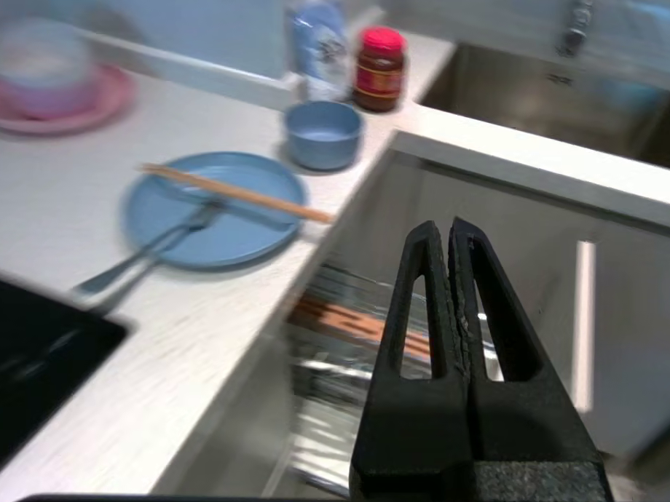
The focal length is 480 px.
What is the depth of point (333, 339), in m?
0.82
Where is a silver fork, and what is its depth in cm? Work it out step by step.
Pixel: (203, 215)
Opposite edges: (84, 293), (222, 204)
Size in the image = sqrt((222 - 84)^2 + (293 - 204)^2) = 164 px
Actual size ≈ 17.0 cm
Distance = focal length * actual size / size in the image = 480 * 17.0 / 164 = 49.8 cm
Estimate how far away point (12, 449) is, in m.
0.36
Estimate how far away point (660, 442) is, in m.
1.12
